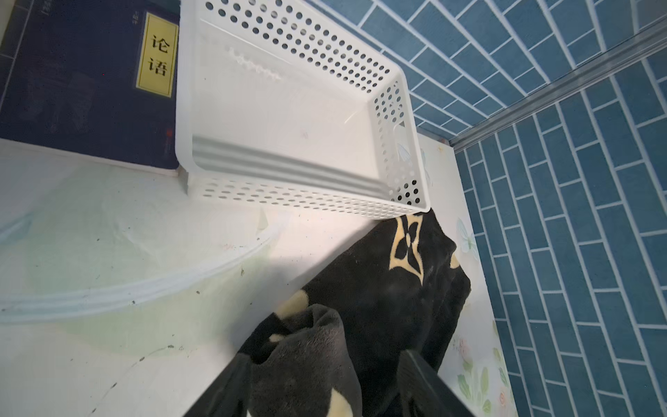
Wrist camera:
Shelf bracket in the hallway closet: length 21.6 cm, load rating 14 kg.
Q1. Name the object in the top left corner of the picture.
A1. A dark blue book

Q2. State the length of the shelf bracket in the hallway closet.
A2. 21.6 cm

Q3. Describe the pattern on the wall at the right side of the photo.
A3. It has a pattern of blue rectangular bricks separated by pale lines.

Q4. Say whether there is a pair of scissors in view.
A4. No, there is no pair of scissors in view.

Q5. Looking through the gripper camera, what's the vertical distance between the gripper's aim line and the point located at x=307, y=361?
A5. About 9.9cm down.

